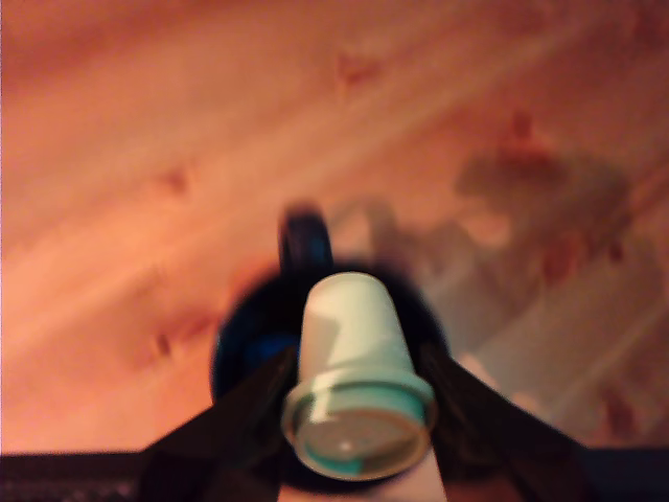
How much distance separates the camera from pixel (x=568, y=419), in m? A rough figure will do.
0.26
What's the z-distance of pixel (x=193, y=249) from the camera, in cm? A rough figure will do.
26
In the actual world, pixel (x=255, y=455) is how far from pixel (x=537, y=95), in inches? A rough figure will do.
13
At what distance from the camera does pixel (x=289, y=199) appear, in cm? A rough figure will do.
28
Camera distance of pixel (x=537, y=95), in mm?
345
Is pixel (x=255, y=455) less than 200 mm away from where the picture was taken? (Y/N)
Y.
